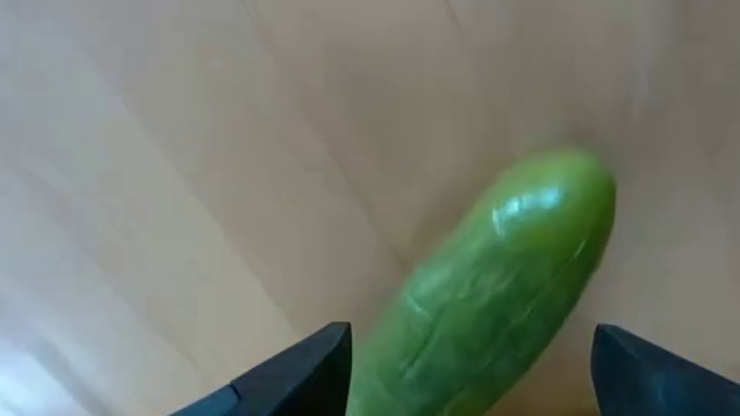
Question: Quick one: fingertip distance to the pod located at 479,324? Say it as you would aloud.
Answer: nineteen millimetres

